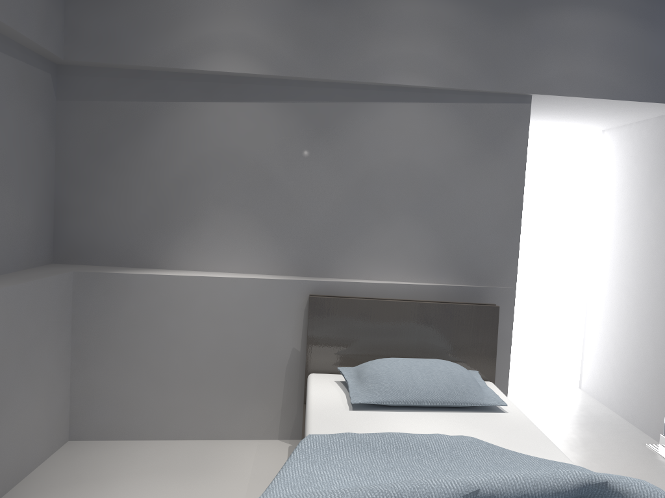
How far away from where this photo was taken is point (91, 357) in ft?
9.88

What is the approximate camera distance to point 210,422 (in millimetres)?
3132

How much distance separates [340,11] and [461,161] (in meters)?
1.06

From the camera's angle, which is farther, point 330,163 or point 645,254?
point 645,254

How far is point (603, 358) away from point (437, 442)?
2659 millimetres

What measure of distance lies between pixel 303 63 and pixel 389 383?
1751mm

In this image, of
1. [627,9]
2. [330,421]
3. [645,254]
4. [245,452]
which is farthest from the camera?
[645,254]

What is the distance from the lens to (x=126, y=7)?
3.04m

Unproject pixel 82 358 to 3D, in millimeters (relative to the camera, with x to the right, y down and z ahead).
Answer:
(-1307, 575, 3006)

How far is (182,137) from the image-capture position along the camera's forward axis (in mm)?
3205

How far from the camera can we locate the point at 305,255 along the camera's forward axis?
328 cm

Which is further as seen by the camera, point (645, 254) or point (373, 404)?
point (645, 254)

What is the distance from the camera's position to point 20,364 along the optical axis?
252cm

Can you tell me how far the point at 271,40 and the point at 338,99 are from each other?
479mm

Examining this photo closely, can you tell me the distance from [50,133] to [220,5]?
45.2 inches

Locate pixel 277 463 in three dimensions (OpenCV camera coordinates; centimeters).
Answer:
(-28, 108, 291)

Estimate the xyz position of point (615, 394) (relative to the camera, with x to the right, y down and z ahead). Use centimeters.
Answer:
(196, 101, 399)

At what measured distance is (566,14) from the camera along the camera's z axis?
126 inches

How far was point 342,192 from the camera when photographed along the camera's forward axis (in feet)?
10.7

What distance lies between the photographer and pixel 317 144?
3.23 metres

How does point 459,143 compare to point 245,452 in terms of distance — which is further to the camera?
point 459,143

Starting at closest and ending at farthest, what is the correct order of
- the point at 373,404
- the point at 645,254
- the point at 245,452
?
the point at 373,404, the point at 245,452, the point at 645,254

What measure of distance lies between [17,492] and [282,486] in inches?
56.7
